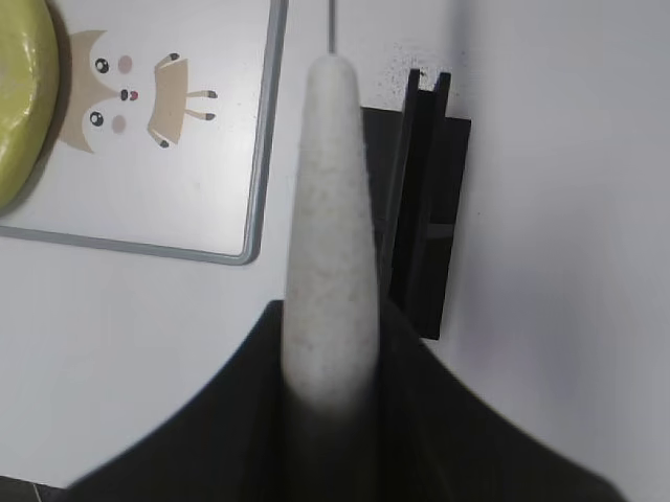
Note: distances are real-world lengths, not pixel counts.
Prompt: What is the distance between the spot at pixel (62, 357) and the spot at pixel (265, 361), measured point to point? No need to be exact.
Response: 0.37 meters

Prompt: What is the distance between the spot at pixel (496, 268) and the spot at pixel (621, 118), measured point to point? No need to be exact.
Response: 0.13 meters

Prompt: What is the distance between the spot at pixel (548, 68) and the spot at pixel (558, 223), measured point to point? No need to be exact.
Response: 0.11 meters

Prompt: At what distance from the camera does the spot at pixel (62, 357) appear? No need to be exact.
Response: 0.40 meters

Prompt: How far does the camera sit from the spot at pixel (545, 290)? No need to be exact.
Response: 0.36 meters

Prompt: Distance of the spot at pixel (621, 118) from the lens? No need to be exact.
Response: 0.35 meters

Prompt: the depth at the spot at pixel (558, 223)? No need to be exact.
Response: 0.36 meters

